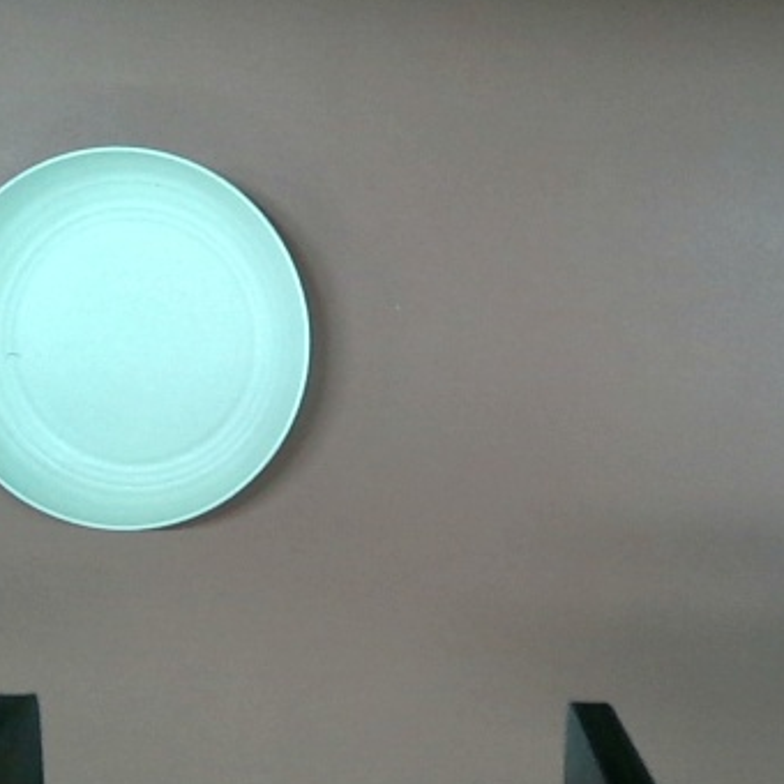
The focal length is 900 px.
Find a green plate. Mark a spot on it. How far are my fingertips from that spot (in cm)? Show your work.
Where the fingertips would meet: at (311, 718), depth: about 16.4 cm
Green plate: at (121, 310), depth: about 54.5 cm
Ahead = object depth - fingertip depth = 54.5 - 16.4 = 38.1 cm
Right of the fingertips: about -14.2 cm
Down from the fingertips: about -11.1 cm
Distance = sqrt(ahead^2 + right^2 + down^2) = sqrt(38.1^2 + (-14.2)^2 + (-11.1)^2) = 42.1 cm
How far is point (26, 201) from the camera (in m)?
0.534
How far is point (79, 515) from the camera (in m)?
0.543
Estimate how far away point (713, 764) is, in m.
0.552
